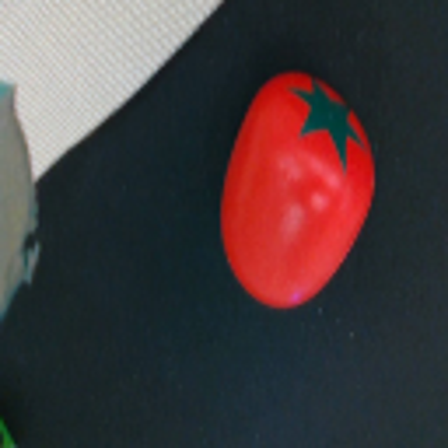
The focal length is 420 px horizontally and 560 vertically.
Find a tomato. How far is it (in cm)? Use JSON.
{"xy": [295, 183], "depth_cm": 13.3}
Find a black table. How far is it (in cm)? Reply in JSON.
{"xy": [124, 334], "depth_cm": 19.0}
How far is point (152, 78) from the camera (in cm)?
13.9
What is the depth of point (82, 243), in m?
0.168
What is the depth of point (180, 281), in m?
0.179
